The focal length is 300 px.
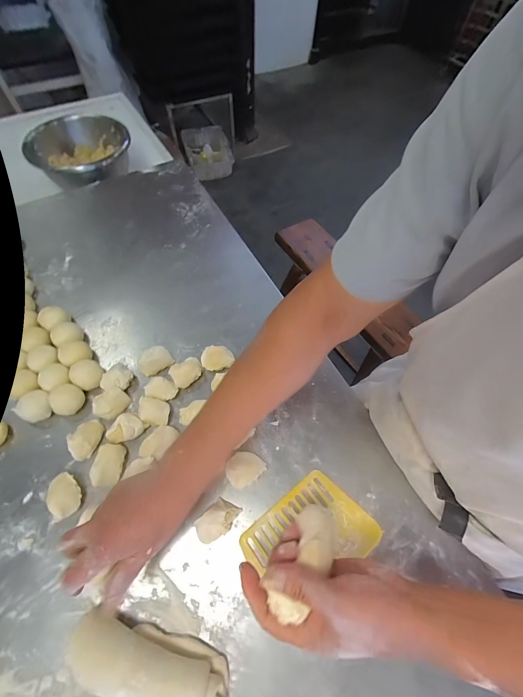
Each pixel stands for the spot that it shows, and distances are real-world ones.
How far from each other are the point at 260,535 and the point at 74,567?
0.211 m

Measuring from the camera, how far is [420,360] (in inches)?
11.56

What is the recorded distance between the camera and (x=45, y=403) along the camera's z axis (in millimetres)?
446

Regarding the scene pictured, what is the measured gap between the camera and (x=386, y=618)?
0.238m

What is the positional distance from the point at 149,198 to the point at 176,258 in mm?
196

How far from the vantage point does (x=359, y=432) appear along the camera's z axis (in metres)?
0.468

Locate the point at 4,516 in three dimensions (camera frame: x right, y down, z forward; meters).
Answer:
(-0.341, 0.223, 0.393)

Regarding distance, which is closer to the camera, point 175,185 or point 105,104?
point 175,185

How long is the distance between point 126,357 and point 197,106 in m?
2.089

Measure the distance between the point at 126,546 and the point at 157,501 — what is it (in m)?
0.047

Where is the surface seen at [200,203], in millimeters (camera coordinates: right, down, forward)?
(-140, -334, 683)

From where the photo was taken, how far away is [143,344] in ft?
1.714

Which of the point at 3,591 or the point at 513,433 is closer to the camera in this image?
the point at 513,433

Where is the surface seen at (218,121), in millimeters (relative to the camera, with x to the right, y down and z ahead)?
(-295, -1549, 2025)

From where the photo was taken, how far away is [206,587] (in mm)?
367

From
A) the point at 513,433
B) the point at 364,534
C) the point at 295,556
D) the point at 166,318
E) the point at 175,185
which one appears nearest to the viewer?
the point at 513,433

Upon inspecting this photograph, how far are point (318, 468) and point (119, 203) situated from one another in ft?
2.233

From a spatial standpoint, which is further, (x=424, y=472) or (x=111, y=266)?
(x=111, y=266)

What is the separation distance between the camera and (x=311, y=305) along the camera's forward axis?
12.66 inches

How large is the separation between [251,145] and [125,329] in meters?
2.199

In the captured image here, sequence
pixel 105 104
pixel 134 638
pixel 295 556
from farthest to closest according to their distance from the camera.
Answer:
1. pixel 105 104
2. pixel 134 638
3. pixel 295 556

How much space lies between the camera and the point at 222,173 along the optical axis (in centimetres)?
200.6

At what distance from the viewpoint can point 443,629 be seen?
237 mm
